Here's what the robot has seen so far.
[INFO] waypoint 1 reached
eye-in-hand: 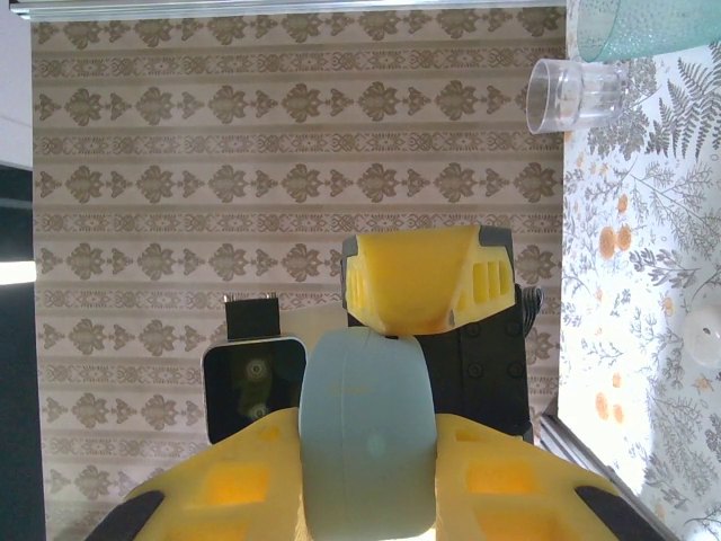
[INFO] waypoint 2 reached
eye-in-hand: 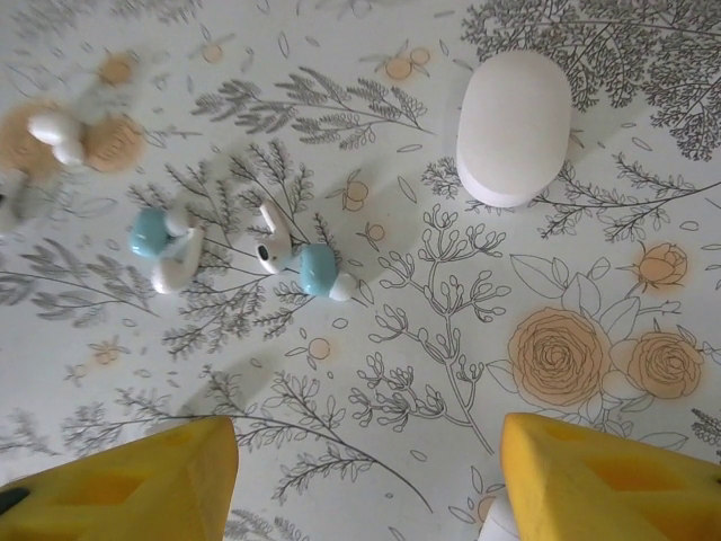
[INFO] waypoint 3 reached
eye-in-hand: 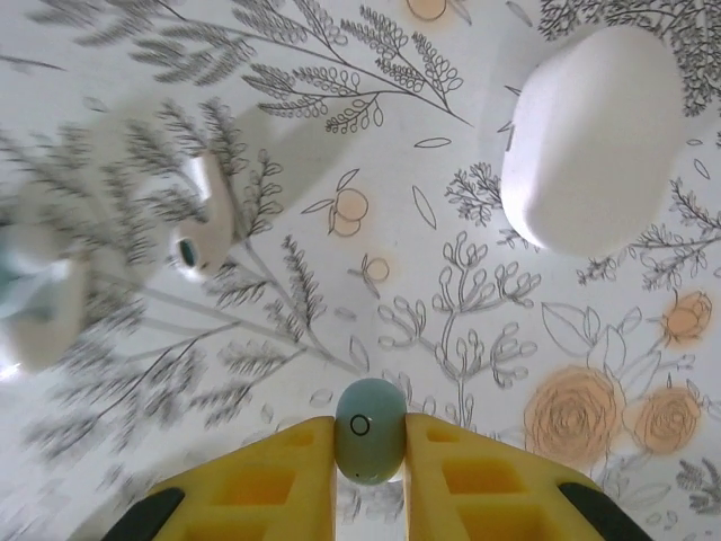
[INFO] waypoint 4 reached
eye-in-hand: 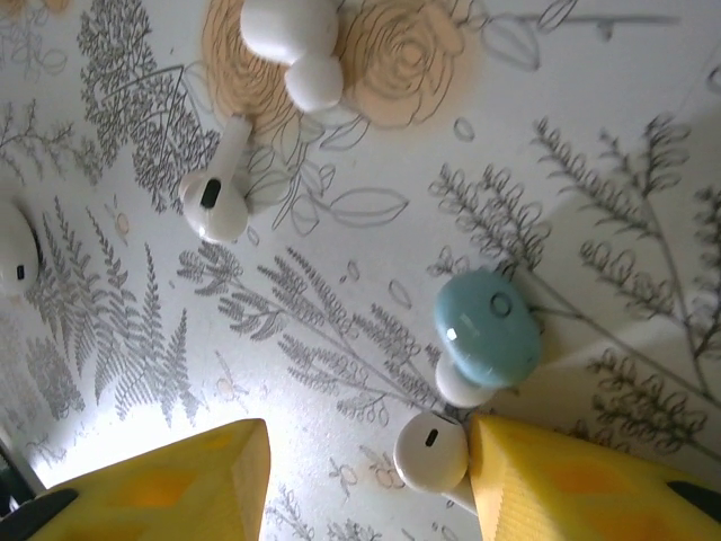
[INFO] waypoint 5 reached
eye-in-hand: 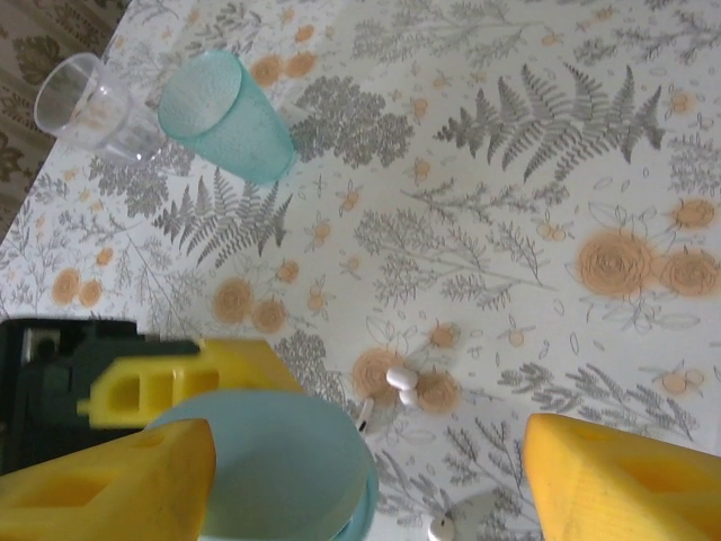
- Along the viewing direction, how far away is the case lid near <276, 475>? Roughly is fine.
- Somewhere near 0.09 m.
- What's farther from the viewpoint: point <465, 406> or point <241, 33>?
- Point <241, 33> is deeper.
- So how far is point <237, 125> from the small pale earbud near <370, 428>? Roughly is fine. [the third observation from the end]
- 0.08 m
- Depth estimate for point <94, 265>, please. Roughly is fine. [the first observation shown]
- Around 0.82 m.
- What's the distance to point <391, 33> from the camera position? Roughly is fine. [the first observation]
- Roughly 0.76 m.
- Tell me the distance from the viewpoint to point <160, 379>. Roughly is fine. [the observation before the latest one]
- That's 0.17 m.
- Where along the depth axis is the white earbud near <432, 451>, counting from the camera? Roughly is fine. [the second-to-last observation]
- About 0.09 m from the camera.
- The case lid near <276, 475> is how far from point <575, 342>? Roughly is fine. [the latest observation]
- They're about 0.24 m apart.
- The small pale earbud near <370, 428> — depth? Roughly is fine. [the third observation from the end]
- It's roughly 0.09 m from the lens.
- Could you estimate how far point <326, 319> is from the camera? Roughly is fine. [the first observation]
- 0.19 m from the camera.
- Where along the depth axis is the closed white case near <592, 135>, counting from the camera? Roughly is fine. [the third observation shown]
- It's about 0.11 m away.
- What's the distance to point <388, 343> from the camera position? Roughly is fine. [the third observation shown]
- 0.13 m from the camera.
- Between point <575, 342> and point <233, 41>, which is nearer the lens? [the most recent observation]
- Point <575, 342> is in front.
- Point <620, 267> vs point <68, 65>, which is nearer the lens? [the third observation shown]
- Point <68, 65> is nearer the lens.
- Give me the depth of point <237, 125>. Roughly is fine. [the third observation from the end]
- Roughly 0.12 m from the viewpoint.
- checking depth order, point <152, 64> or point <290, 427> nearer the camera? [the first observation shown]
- Point <290, 427> is nearer.
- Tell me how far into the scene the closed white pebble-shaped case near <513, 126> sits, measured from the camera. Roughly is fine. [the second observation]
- Roughly 0.16 m.
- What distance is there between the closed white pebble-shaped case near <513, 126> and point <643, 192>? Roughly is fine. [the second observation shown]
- roughly 0.07 m
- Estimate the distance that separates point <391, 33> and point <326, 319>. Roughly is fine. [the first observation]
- Around 0.72 m.
